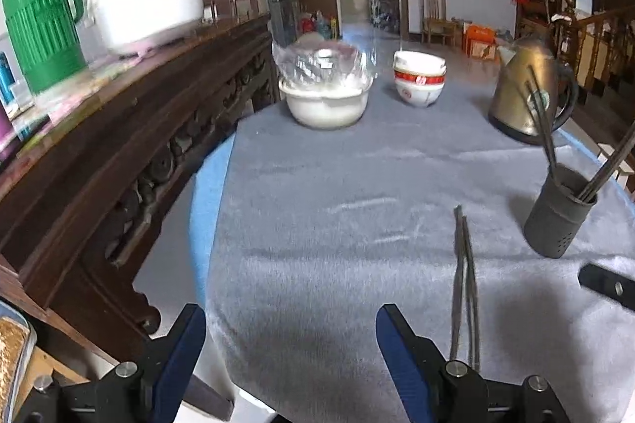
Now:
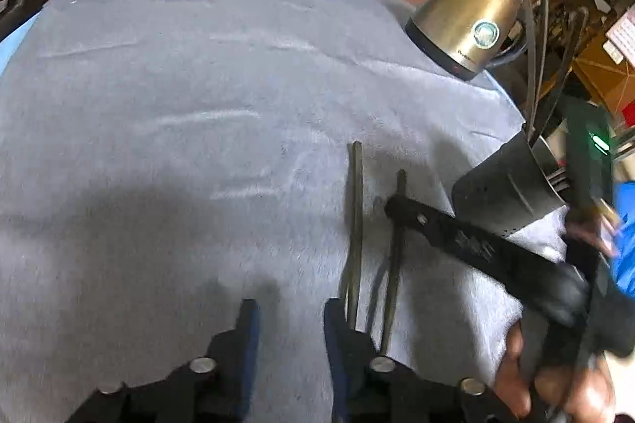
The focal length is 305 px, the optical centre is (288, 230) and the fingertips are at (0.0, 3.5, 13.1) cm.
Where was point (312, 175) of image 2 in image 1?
[428, 228]
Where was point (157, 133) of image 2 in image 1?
[340, 212]
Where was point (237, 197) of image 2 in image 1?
[389, 241]
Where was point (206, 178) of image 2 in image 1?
[371, 233]
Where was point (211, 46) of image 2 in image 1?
[359, 162]
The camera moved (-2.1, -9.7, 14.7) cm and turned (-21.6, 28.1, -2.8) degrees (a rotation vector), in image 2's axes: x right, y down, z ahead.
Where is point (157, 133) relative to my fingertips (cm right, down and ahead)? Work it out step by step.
Match in image 1: (340, 212)
Lens distortion: too large to triangulate
Estimated depth ≈ 19.1 cm
Right of the camera ≈ -9.1 cm
Down from the camera ≈ -6.7 cm
Offset = (right, down, depth) − fingertips = (-9.1, -6.7, 19.1) − (0.0, 3.5, 13.1) = (-9.1, -10.2, 6.0) cm
Between the fingers? no
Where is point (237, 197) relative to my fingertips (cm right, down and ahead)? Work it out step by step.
Match in image 1: (389, 241)
Lens distortion: small
Corrected for the turn = (389, 241) rotated by (21.6, -28.1, 2.8) degrees = (237, 123)
Disparity in y = 123 − 197 = -74 px
Pixels from centre = 123 − 230 = -107 px
Depth = (focal length × move down − pixels from centre × move ahead) ÷ disparity = (305 × (-9.7) − (-107) × 14.7) ÷ (-74) = (-2958.5 − (-1572.9)) ÷ (-74) = -1385.6 ÷ (-74) = 18.7 cm
Right of the camera = (x − centre x) × depth ÷ focal length = (237 − 288) × 18.7 ÷ 305 = -3.1 cm
Down from the camera = (y − centre y) × depth ÷ focal length = (197 − 230) × 18.7 ÷ 305 = -2.0 cm
Offset = (right, down, depth) − fingertips = (-3.1, -2.0, 18.7) − (0.0, 3.5, 13.1) = (-3.1, -5.5, 5.6) cm
Between the fingers? no
